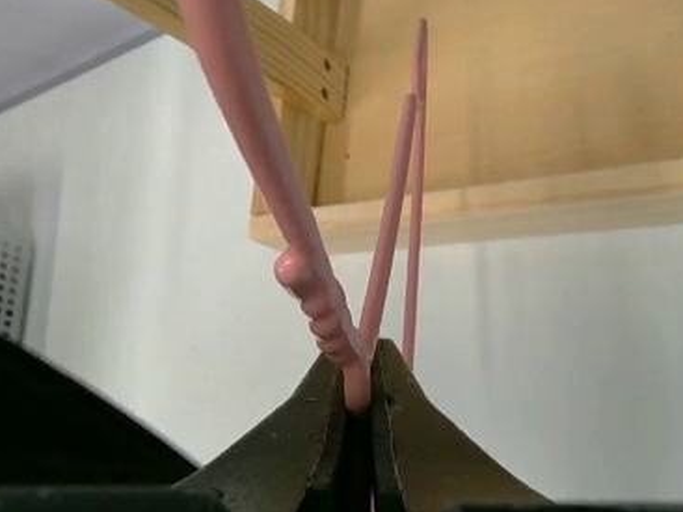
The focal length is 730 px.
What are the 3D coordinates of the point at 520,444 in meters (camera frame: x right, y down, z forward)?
(0.097, 0.102, 0.389)

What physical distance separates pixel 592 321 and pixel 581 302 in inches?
0.48

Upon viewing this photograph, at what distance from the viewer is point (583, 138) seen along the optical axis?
407mm

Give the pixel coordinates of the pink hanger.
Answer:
[224,66]

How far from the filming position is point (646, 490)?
0.345 meters

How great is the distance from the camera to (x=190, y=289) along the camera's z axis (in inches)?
22.83

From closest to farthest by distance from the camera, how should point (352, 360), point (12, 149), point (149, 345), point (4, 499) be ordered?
point (4, 499)
point (352, 360)
point (149, 345)
point (12, 149)

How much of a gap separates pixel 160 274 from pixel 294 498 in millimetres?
551

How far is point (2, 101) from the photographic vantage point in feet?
2.861

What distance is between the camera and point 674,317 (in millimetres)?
358

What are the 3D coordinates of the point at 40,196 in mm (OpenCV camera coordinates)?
(-304, -60, 752)

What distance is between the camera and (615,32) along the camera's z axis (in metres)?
0.412

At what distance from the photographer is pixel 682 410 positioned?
1.130 ft

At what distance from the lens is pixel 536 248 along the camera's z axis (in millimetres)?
412

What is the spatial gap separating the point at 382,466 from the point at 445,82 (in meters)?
0.419

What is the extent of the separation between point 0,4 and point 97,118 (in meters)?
0.135

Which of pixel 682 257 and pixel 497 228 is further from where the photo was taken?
pixel 497 228

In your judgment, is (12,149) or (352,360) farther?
(12,149)
